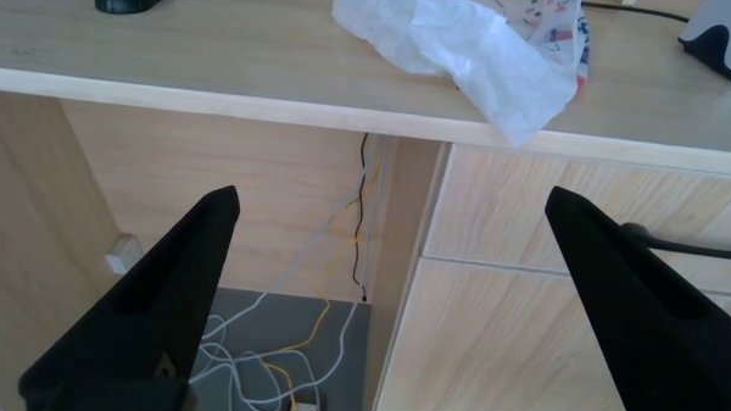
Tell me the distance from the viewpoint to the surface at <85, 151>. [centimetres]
92.2 centimetres.
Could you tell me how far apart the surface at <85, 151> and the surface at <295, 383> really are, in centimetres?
75.5 centimetres.
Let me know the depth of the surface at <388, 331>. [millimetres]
559 millimetres.
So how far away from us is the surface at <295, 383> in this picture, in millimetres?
1044 millimetres.
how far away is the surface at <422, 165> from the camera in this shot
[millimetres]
418 millimetres.
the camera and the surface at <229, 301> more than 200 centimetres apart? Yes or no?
No.
